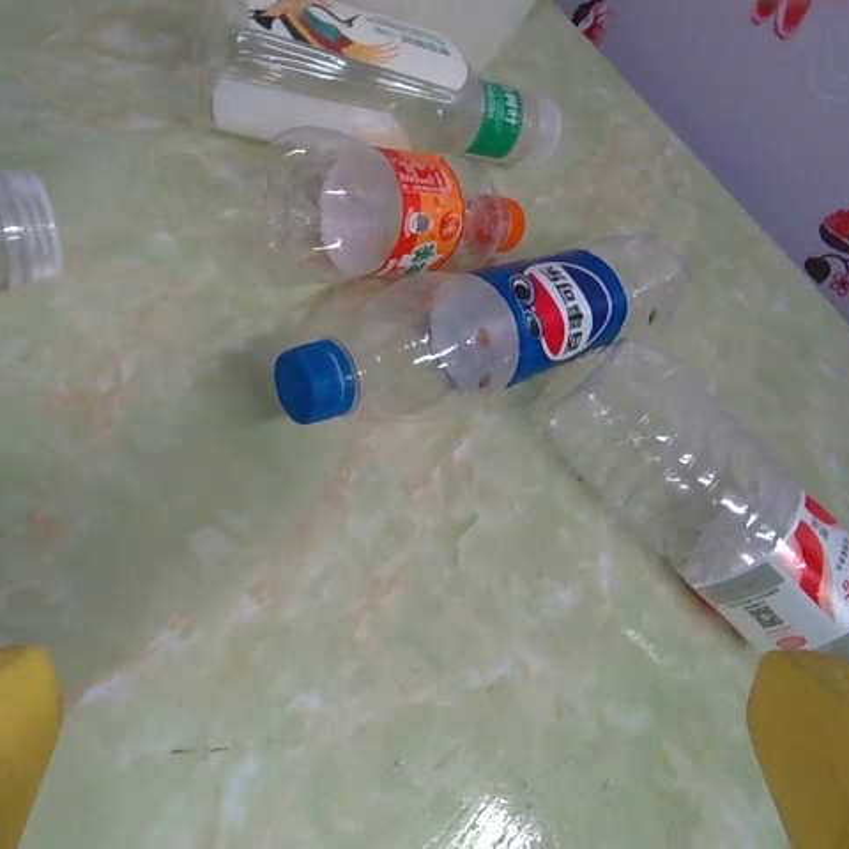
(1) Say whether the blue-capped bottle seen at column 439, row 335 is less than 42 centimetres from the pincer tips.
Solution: yes
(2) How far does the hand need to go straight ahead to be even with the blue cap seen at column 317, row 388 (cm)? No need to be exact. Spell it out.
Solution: sixteen centimetres
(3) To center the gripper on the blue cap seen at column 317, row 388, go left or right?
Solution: left
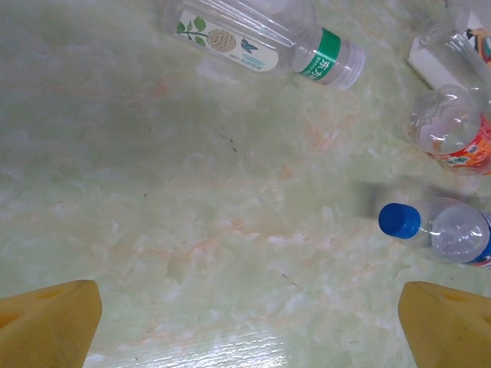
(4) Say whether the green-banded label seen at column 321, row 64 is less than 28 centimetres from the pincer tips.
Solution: yes
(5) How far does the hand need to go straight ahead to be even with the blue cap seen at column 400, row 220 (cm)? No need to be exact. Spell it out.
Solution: fourteen centimetres
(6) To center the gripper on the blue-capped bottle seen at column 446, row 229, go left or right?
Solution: right
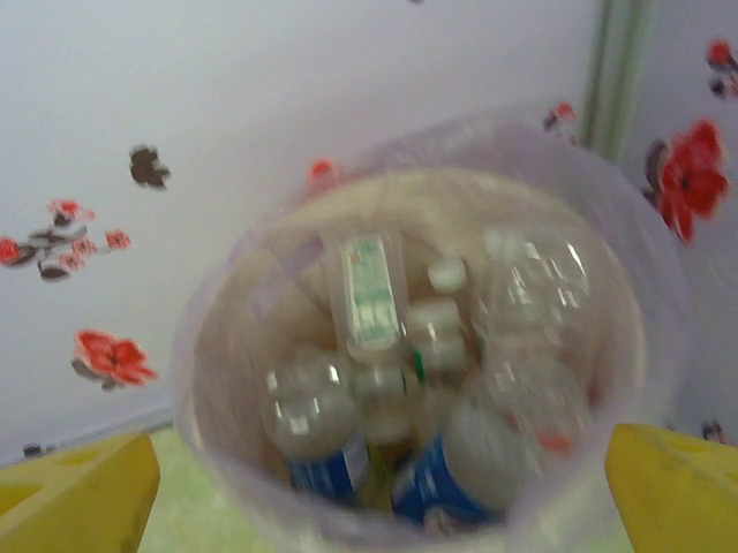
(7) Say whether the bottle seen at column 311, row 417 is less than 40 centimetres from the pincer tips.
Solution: yes
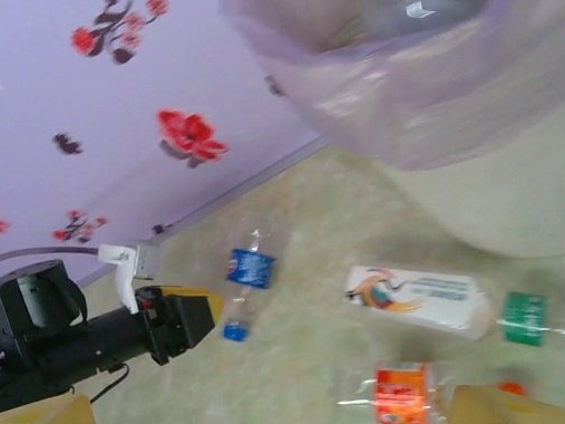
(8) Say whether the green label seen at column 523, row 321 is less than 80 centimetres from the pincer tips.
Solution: yes
